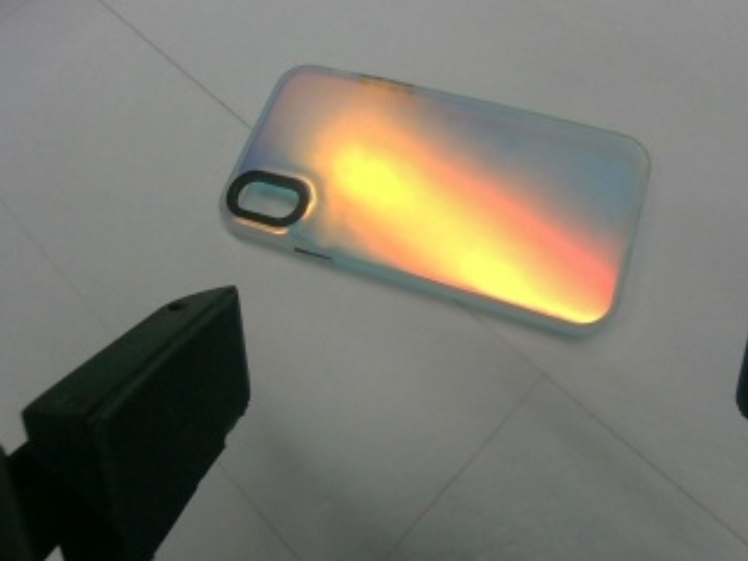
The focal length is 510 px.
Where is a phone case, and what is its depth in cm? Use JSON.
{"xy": [440, 195], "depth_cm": 18.2}
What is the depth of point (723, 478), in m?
0.149
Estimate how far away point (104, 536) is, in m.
0.060
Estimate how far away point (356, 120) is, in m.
0.192
